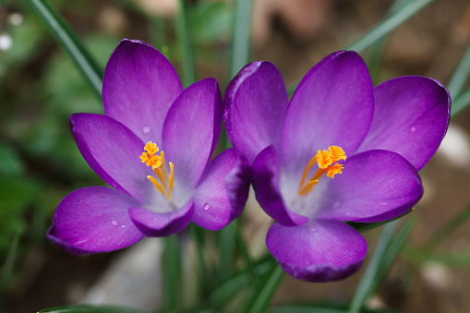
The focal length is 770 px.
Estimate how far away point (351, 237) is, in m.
0.21
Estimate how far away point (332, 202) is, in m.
0.23
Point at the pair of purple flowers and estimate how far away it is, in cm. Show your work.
Location: (269, 153)
Endpoints: (89, 162), (438, 145)
Size in the image = √((438 − 89)² + (162 − 145)²) = 349 px
Physical size ≈ 9.7 cm
Depth = focal length × physical size ÷ size in the image = 770 × 9.7 ÷ 349 = 21.4 cm
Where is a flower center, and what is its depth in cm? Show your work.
Location: (158, 169)
Endpoints: (147, 142), (170, 198)
Size in the image = √((170 − 147)² + (198 − 142)²) = 61 px
Physical size ≈ 1.8 cm
Depth = focal length × physical size ÷ size in the image = 770 × 1.8 ÷ 61 = 22.7 cm
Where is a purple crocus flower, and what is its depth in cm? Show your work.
Location: (333, 154)
Endpoints: (276, 259), (368, 73)
Size in the image = √((368 − 276)² + (259 − 73)²) = 208 px
Physical size ≈ 5.8 cm
Depth = focal length × physical size ÷ size in the image = 770 × 5.8 ÷ 208 = 21.5 cm
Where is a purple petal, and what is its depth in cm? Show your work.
Location: (328, 112)
Endpoints: (286, 171), (363, 61)
Size in the image = √((363 − 286)² + (171 − 61)²) = 134 px
Physical size ≈ 3.8 cm
Depth = focal length × physical size ÷ size in the image = 770 × 3.8 ÷ 134 = 21.8 cm
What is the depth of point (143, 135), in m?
0.22
